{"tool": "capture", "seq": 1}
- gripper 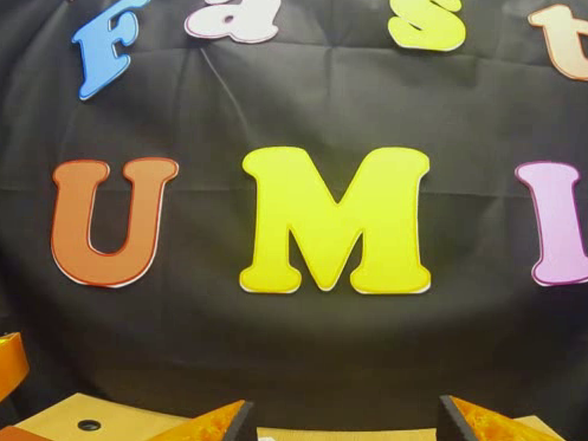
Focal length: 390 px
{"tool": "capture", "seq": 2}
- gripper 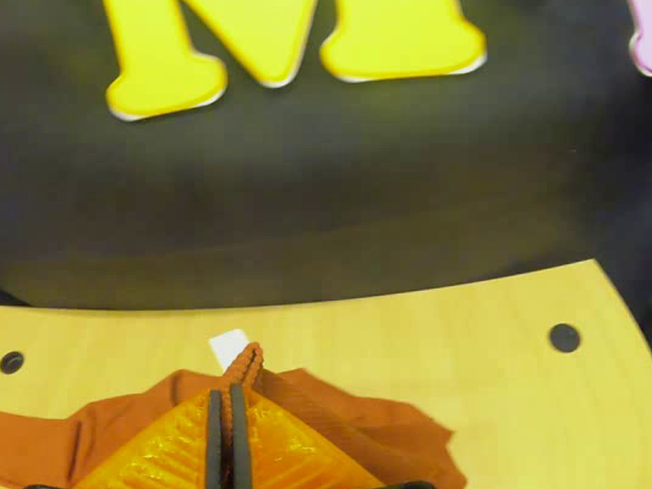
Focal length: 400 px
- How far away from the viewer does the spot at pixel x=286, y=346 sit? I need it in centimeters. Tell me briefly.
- The depth of the spot at pixel x=286, y=346 is 52.5 cm.
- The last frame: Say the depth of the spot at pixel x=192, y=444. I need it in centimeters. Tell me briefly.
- The depth of the spot at pixel x=192, y=444 is 9.4 cm.
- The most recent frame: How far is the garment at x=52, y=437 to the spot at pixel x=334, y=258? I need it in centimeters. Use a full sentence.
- From the garment at x=52, y=437 to the spot at pixel x=334, y=258 it is 48.0 cm.
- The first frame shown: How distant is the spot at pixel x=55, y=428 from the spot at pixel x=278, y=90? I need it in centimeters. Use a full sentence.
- A straight line from the spot at pixel x=278, y=90 to the spot at pixel x=55, y=428 would be 97.9 cm long.
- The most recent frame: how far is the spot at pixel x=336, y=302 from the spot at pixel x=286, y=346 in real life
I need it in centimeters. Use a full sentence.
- The distance of the spot at pixel x=286, y=346 from the spot at pixel x=336, y=302 is about 11.1 cm.
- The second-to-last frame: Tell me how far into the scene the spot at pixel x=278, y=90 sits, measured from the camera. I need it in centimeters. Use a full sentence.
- The spot at pixel x=278, y=90 appears at a camera distance of 78.3 cm.
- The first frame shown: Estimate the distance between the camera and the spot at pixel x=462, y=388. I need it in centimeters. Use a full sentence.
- Looking through the camera, the spot at pixel x=462, y=388 is about 67.3 cm away.
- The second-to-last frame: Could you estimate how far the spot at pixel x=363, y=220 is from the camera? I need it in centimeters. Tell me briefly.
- The depth of the spot at pixel x=363, y=220 is 72.5 cm.
